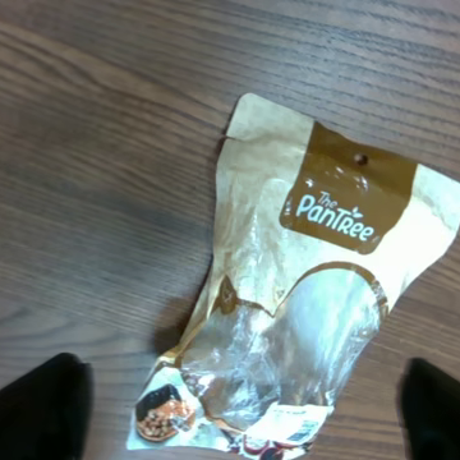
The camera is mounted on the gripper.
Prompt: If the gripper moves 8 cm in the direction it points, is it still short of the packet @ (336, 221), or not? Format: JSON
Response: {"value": true}

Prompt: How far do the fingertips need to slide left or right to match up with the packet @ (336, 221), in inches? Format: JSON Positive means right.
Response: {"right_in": 2.2}

